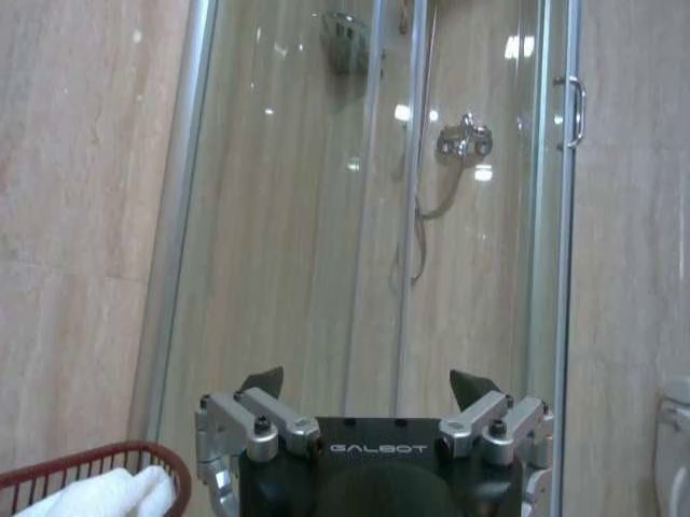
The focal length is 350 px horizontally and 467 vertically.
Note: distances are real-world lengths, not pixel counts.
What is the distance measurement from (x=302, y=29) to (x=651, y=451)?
1445 mm

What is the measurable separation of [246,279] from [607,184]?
4.308ft

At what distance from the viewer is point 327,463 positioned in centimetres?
11.8

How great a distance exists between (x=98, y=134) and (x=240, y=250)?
26.0 centimetres

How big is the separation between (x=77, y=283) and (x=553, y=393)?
1017 millimetres

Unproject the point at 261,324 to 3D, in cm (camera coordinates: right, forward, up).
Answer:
(-16.9, 63.2, -9.0)

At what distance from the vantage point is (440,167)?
1.44 m

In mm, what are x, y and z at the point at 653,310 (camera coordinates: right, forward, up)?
(1025, 1207, -138)

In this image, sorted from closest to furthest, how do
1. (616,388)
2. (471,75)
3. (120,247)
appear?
1. (120,247)
2. (616,388)
3. (471,75)

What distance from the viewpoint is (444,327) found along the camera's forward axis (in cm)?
135.0

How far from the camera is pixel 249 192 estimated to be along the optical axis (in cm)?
67.4

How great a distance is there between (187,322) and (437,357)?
37.33 inches

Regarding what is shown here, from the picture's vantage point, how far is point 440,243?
4.588 ft

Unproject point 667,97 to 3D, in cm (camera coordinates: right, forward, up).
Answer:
(113.1, 128.2, 43.5)

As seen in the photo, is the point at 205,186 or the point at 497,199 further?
the point at 497,199

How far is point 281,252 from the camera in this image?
64.3 cm

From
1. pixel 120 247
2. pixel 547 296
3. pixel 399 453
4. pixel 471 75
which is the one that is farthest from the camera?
pixel 471 75

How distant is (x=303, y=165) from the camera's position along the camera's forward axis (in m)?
0.66

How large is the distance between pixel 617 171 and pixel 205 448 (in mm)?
1557

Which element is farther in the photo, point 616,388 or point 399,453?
point 616,388

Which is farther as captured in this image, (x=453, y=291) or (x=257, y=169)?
(x=453, y=291)

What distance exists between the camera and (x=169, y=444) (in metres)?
0.63

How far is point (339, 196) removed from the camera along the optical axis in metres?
0.64
